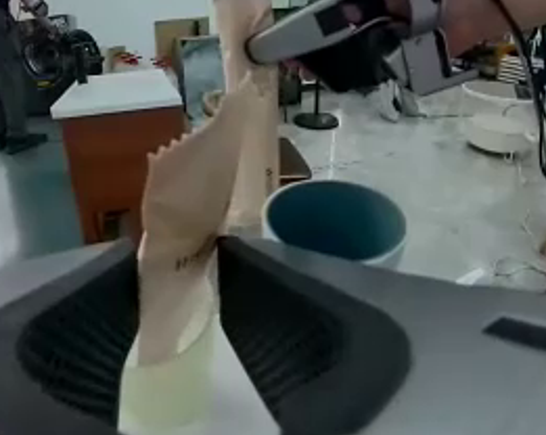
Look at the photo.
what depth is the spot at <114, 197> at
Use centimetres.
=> It's about 97.1 centimetres away.
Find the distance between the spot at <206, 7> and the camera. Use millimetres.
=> That's 2691 millimetres.
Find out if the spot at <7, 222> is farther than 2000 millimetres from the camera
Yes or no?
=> No
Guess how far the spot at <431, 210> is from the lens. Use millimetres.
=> I'd say 1813 millimetres.
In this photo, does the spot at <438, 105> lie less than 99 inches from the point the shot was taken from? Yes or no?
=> No
